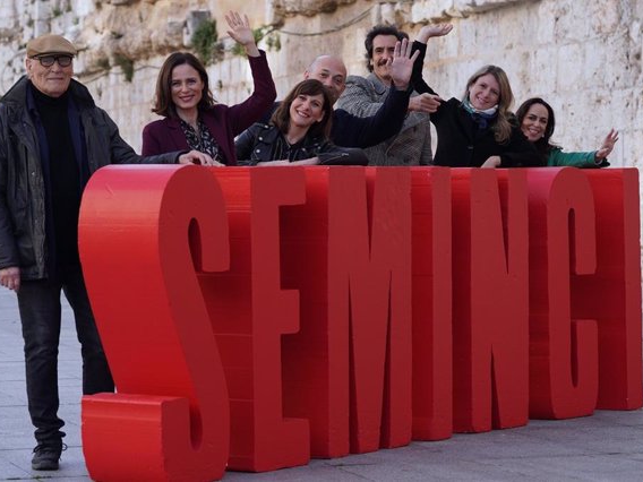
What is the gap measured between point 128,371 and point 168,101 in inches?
58.9

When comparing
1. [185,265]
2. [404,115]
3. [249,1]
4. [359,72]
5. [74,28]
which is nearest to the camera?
[185,265]

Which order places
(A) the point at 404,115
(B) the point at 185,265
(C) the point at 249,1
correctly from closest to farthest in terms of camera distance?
(B) the point at 185,265 → (A) the point at 404,115 → (C) the point at 249,1

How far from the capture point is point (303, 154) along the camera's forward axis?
24.7 feet

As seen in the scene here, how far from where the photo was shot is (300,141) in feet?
24.8

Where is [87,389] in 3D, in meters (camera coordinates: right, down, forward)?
(-0.99, 0.63, 6.97)

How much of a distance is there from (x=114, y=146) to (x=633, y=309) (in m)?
2.94

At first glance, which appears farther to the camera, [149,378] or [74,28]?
[74,28]

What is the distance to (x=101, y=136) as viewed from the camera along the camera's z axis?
22.7 feet

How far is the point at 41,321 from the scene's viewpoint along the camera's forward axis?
669cm

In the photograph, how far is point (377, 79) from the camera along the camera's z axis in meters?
8.75

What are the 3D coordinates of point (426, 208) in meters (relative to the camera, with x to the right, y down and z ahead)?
(0.47, -0.14, 7.37)

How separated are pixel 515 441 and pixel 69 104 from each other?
7.99ft

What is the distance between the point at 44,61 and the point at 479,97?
2.71 metres

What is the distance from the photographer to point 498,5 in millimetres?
15087

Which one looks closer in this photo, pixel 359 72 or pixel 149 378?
pixel 149 378

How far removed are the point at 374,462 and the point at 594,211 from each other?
2.34 metres

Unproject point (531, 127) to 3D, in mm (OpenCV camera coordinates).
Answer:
(1180, -639, 9280)

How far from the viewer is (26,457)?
6755mm

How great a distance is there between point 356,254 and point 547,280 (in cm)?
143

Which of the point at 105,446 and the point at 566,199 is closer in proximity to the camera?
the point at 105,446

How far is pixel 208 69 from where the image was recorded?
22898 millimetres

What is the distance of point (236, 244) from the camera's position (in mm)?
6498
